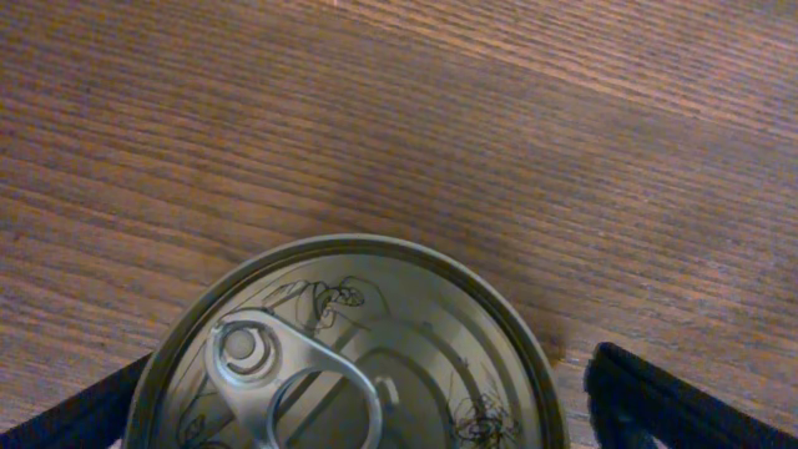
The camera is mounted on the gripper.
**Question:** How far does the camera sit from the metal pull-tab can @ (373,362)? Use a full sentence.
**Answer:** The range from the camera to the metal pull-tab can @ (373,362) is 0.074 meters.

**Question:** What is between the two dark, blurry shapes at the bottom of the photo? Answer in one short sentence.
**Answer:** A metal can with a pull tab is between the two dark shapes.

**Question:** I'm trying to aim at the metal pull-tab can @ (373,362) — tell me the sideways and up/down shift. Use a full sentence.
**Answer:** Along its own axes, the gripper should go toward the metal pull-tab can @ (373,362) by 0.004 meters to the left and 0.017 meters up.

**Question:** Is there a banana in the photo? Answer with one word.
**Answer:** No

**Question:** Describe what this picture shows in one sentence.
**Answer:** A metal can with a ring pull tab and dark scribble-like marks on its lid is seen from above against a brown wood-grain surface, with dark, blurry gripper fingers on either side.

